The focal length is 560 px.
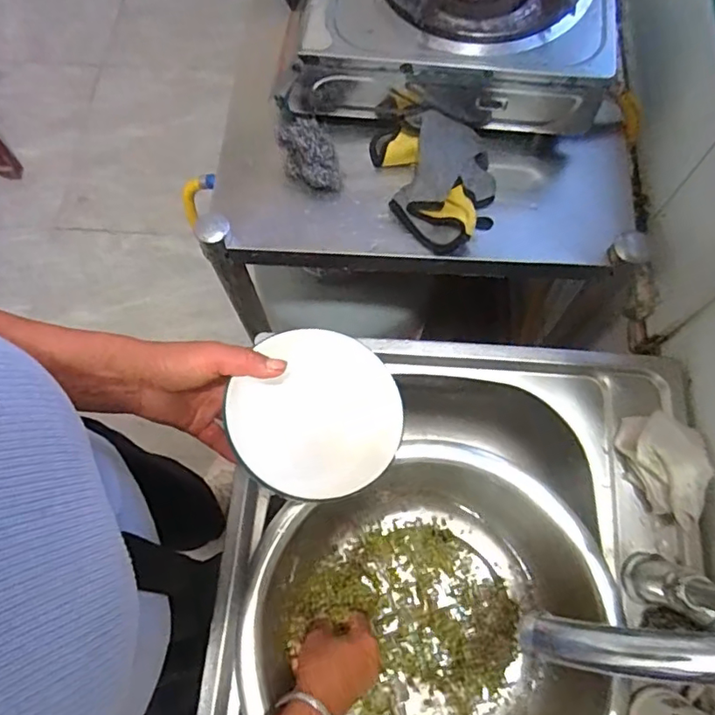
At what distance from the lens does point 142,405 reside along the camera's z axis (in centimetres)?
42.0

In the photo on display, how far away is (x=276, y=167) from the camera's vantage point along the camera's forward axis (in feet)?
2.147

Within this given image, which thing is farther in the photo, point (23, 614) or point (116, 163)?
point (116, 163)

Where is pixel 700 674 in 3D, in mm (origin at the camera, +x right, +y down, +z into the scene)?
(124, 114, 204)

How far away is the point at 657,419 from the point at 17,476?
1.599ft

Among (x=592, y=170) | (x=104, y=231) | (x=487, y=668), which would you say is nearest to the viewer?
(x=487, y=668)

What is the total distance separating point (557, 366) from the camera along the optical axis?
1.852ft

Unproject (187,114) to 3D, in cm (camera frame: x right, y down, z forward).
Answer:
(-50.3, -72.0, 166.8)

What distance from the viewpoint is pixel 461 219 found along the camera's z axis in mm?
601

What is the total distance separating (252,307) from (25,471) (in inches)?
19.20

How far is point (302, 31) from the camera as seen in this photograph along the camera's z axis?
1.996ft

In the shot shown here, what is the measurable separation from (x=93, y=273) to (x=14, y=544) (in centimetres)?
142.5

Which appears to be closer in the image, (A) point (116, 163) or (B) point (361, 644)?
(B) point (361, 644)

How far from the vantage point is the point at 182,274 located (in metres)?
1.505

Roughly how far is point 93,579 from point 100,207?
1468 millimetres

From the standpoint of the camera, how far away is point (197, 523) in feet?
2.916

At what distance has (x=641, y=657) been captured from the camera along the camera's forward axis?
21.3cm

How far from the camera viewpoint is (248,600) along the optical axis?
520mm

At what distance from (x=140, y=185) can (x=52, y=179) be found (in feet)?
0.751

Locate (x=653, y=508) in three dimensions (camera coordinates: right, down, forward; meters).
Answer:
(0.263, 0.134, 0.500)

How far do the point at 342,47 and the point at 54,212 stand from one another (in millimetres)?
1220

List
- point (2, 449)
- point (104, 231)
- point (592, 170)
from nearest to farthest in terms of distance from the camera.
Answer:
point (2, 449) → point (592, 170) → point (104, 231)

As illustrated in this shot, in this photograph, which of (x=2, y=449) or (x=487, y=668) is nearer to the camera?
(x=2, y=449)
